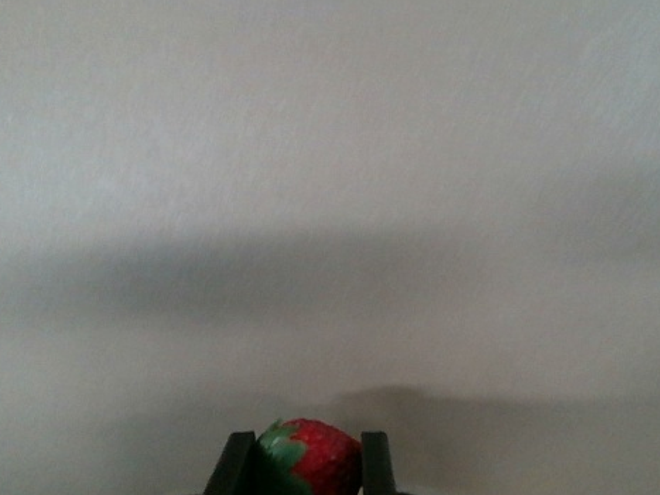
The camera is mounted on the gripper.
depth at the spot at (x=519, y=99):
16.4cm
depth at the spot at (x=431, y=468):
18.1cm
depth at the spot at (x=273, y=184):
18.6cm
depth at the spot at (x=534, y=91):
16.3cm
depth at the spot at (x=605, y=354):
16.7cm
